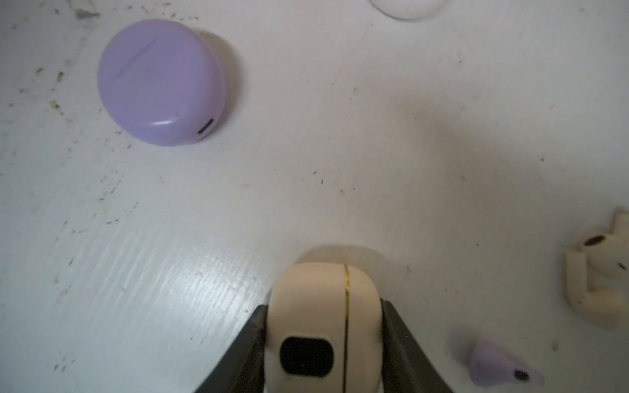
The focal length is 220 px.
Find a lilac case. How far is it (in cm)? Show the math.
Location: (159, 81)
Edge pixels: (162, 19), (162, 145)
Size in the image = 145 - 19 = 126 px
True size ~ 4.8 cm
Distance from the camera = focal length * true size / size in the image = 220 * 4.8 / 126 = 8.4 cm
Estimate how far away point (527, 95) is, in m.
0.11
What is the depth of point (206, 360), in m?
0.10
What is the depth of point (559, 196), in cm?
10.4
